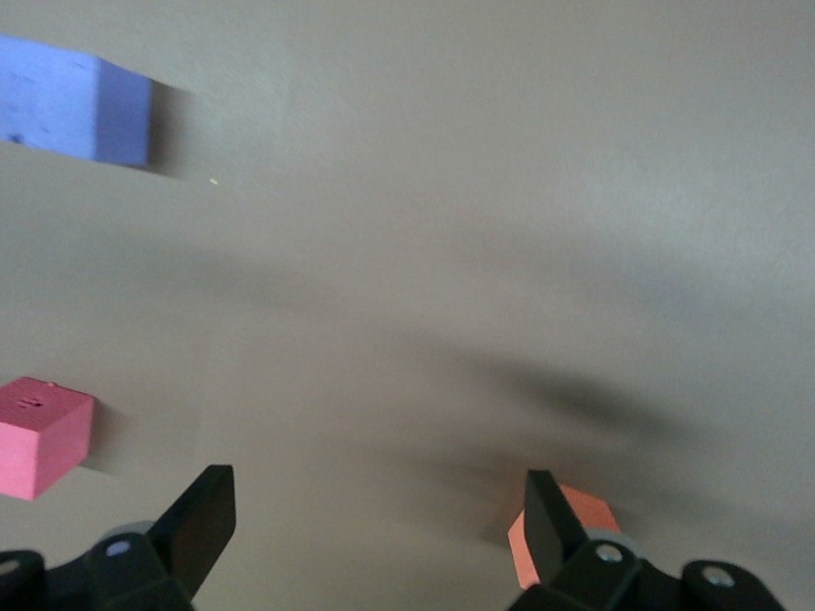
Determine how far the end effector tips are from the block at (46, 416). Use a full sentence.
The Euclidean distance from the gripper fingertips to the block at (46, 416) is 325 mm.

